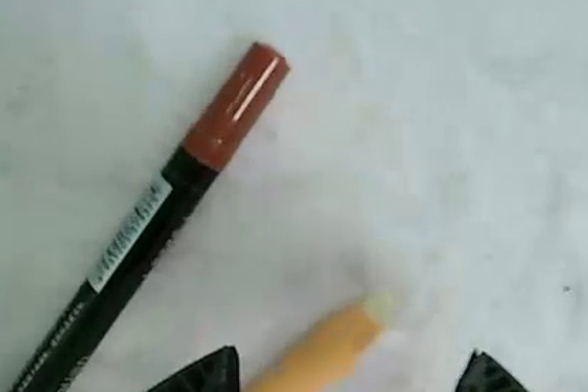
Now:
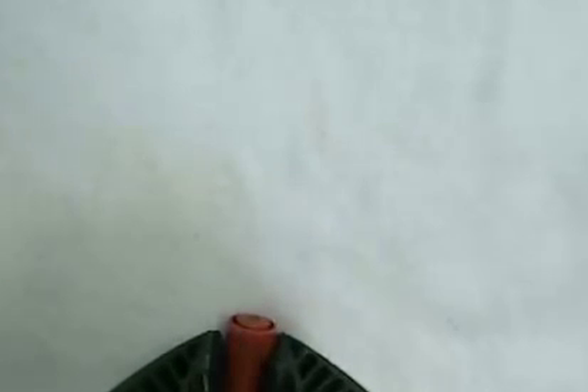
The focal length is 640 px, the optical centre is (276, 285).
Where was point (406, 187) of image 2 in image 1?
out of view
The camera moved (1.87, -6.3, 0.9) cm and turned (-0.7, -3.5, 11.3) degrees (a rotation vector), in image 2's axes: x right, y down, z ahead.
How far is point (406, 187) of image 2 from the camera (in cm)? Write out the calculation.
In image 1: out of view, so can't triangulate
Depth: about 11.1 cm
